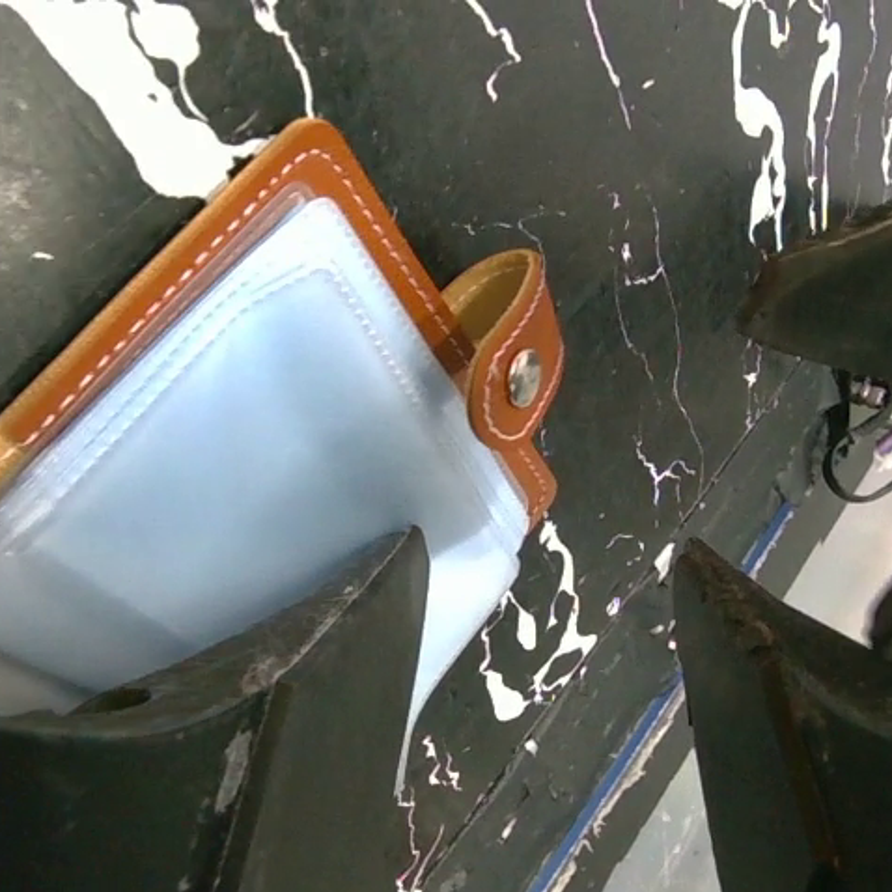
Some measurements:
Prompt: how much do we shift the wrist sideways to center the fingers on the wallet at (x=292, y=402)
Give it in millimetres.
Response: The sideways correction needed to align the end effector with the wallet at (x=292, y=402) is 34 millimeters to the left.

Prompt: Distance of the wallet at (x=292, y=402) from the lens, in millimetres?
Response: The wallet at (x=292, y=402) lies at roughly 113 millimeters from the camera.

